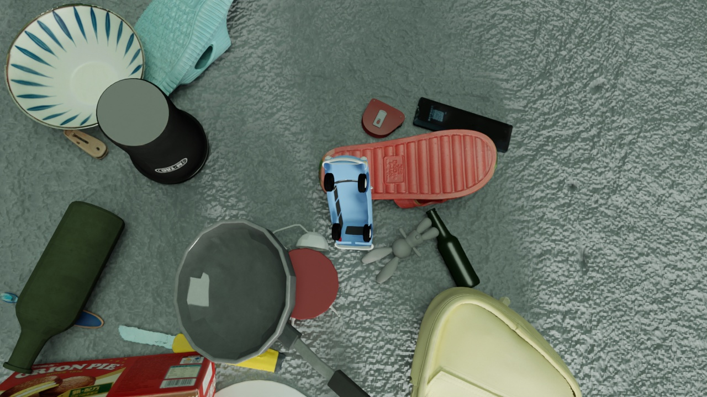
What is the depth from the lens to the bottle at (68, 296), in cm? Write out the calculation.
Edge pixels: (102, 208), (12, 370)
Real size across the view ~ 22.9 cm
Size in pixels = sqrt((102 - 12)**2 + (370 - 208)**2) = 185 px
Focal length ~ 510 px
Distance from the camera = focal length * real size / size in pixels = 510 * 22.9 / 185 = 63.1 cm
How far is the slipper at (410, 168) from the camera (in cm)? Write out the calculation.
Edge pixels: (323, 159), (482, 133)
Real size across the view ~ 23.0 cm
Size in pixels = sqrt((482 - 323)**2 + (159 - 133)**2) = 161 px
Distance from the camera = focal length * real size / size in pixels = 510 * 23.0 / 161 = 72.9 cm
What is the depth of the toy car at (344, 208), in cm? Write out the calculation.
Edge pixels: (344, 155), (352, 249)
Real size across the view ~ 12.5 cm
Size in pixels = sqrt((352 - 344)**2 + (249 - 155)**2) = 94 px
Distance from the camera = focal length * real size / size in pixels = 510 * 12.5 / 94 = 67.8 cm
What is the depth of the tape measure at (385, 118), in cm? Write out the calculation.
Edge pixels: (365, 108), (400, 126)
Real size across the view ~ 5.9 cm
Size in pixels = sqrt((400 - 365)**2 + (126 - 108)**2) = 39 px
Distance from the camera = focal length * real size / size in pixels = 510 * 5.9 / 39 = 77.2 cm
